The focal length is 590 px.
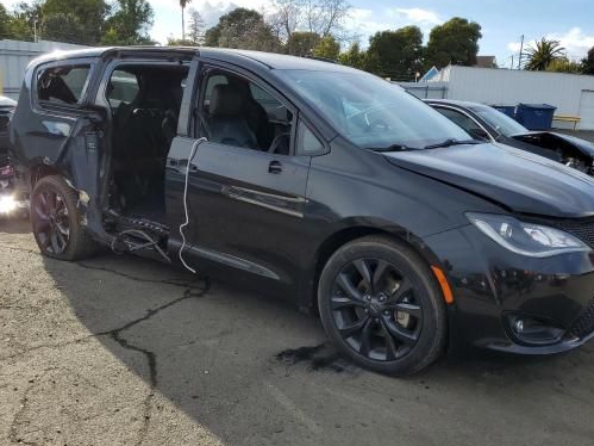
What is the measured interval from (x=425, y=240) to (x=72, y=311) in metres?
2.58

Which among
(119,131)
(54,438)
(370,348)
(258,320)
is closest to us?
(54,438)

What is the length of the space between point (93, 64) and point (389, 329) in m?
3.32

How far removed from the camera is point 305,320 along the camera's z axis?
4.14 m

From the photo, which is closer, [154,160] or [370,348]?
[370,348]

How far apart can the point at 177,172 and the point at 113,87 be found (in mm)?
1284

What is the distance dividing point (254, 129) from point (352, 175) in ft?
4.26

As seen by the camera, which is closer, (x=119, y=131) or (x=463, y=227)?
(x=463, y=227)

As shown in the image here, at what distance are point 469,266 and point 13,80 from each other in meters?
17.6

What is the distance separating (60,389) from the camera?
10.4ft

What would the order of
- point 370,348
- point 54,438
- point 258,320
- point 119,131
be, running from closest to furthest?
point 54,438 < point 370,348 < point 258,320 < point 119,131

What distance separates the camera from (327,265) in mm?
3462

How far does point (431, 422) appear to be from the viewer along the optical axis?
2930 millimetres

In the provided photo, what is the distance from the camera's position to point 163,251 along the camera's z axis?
14.4 feet

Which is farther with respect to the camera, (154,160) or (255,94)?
(154,160)

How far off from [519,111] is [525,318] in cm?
1679

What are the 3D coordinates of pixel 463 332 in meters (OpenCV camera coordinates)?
(0.87, 0.56, 3.04)

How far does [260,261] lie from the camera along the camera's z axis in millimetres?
3787

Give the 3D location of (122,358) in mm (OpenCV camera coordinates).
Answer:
(-1031, 797, 3526)

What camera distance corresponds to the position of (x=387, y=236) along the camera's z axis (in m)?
3.25

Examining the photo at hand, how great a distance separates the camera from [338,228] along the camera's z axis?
336cm

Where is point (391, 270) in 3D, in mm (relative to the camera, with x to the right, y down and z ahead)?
(523, 261, 3262)

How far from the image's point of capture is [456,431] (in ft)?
9.41
